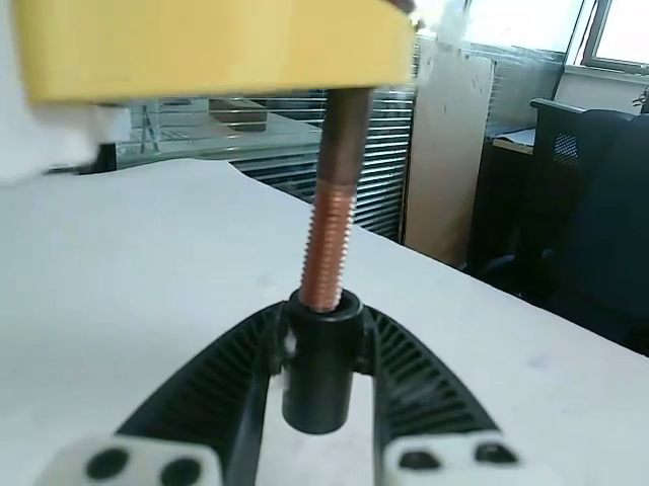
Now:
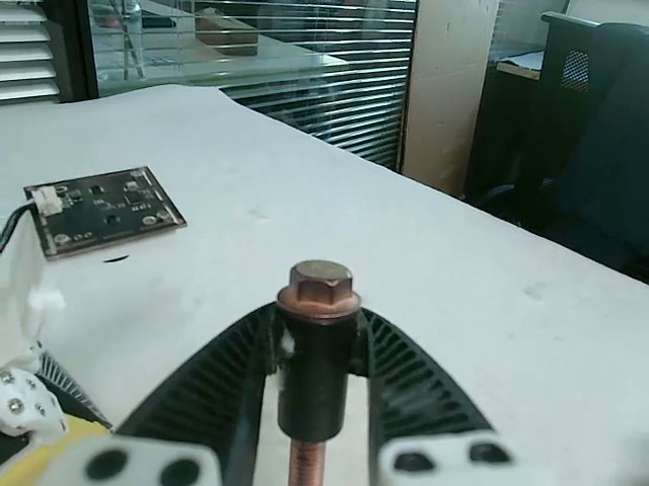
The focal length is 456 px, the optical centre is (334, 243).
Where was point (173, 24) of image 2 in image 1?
[190, 104]
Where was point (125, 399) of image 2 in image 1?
hidden
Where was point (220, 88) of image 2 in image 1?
[230, 161]
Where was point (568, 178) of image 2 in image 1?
[564, 251]
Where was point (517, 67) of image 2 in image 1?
[512, 143]
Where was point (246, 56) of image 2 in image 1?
[256, 132]
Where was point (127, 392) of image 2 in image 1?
hidden
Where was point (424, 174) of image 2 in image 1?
[424, 245]
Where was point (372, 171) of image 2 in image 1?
[372, 240]
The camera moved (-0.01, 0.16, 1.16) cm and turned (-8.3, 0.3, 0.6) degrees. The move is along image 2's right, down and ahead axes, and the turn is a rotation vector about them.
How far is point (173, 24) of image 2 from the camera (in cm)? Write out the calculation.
Same point in image 1: (190, 104)
Lens distortion: small
With the camera's turn undone = (190, 104) rotated by (8.3, -0.3, -0.6) degrees = (177, 29)
Shift in y = 29 − 24 = 5 px, too small to triangulate
Depth by eye ≈ 71.5 cm
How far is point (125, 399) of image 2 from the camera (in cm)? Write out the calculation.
Same point in image 1: hidden, so can't triangulate
Depth by eye ≈ 24.2 cm
